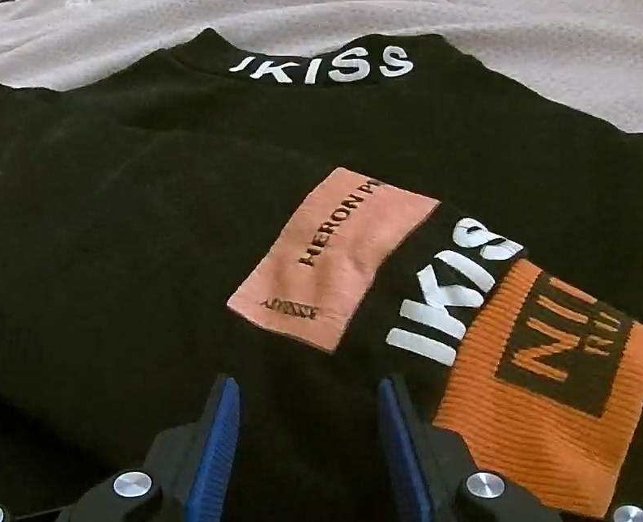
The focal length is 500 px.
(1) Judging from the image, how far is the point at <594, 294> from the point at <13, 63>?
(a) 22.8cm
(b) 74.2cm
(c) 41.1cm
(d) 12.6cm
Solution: (c) 41.1cm
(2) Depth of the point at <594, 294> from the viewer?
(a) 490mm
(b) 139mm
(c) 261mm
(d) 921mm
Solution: (b) 139mm
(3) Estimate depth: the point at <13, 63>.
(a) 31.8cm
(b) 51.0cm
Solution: (a) 31.8cm
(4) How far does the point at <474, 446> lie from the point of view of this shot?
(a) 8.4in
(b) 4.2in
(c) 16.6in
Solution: (b) 4.2in
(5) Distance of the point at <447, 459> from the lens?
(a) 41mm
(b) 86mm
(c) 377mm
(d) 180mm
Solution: (b) 86mm
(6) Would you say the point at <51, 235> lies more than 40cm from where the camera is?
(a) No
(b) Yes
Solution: (a) No
